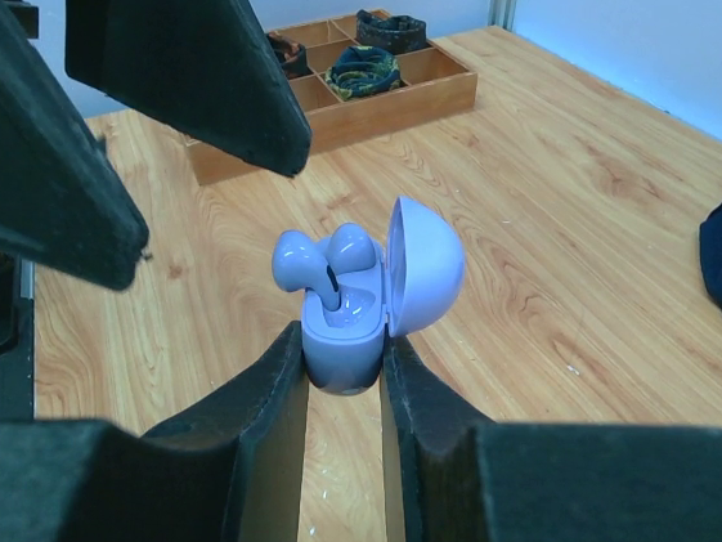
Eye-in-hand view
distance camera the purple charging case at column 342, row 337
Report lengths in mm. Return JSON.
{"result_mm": 113}

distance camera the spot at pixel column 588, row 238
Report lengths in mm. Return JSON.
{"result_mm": 448}

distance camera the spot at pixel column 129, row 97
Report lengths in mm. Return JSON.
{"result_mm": 138}

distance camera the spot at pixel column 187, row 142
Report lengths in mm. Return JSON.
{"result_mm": 507}

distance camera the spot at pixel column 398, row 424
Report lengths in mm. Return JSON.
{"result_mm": 80}

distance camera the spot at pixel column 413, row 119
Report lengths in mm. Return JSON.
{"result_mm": 594}

